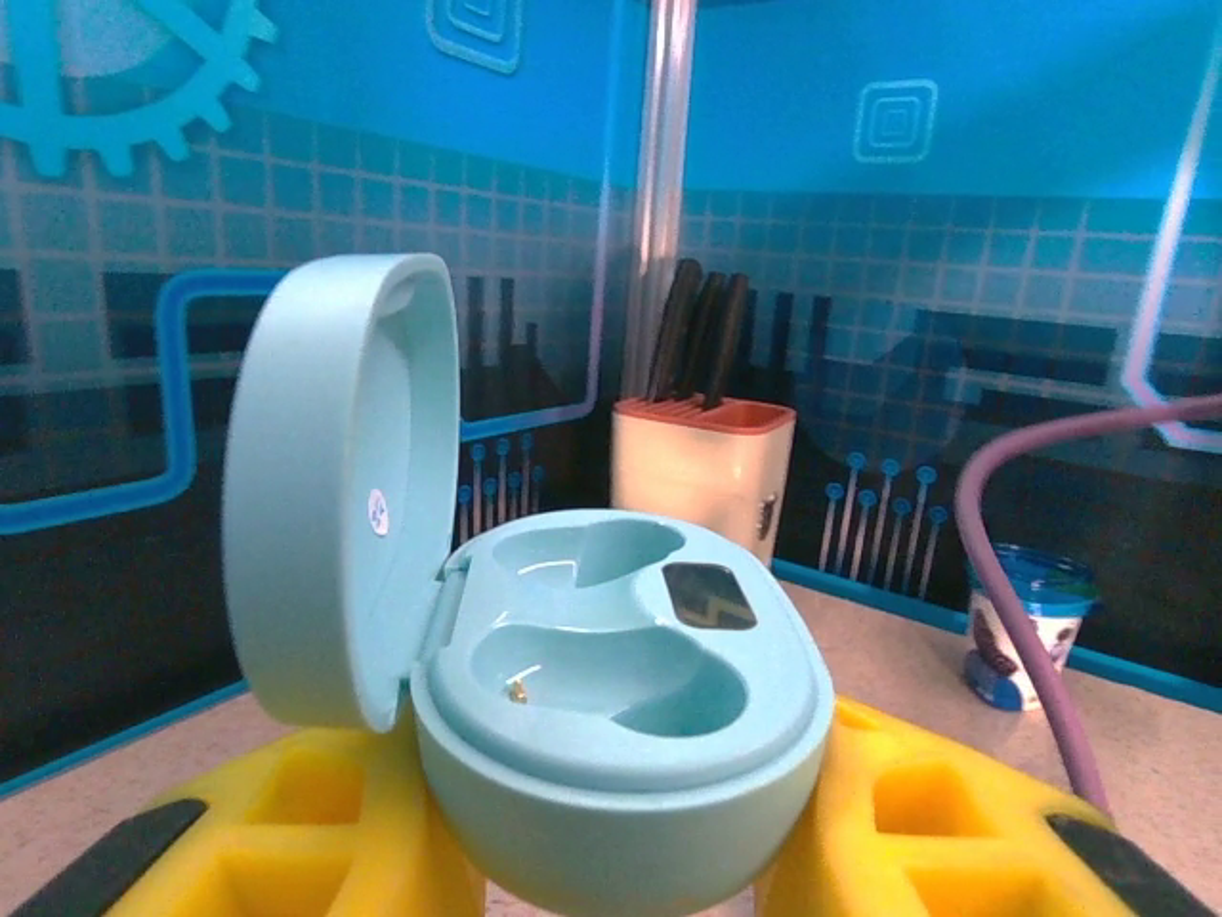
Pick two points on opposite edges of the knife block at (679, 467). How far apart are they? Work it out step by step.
Real size ~ 14.5 cm
Opposite edges: (613, 457), (783, 485)
Size in the image = sqrt((783 - 613)**2 + (485 - 457)**2) = 172 px
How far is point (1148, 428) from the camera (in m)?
0.655
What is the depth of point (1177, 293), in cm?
62.8
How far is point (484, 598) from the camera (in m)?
0.078
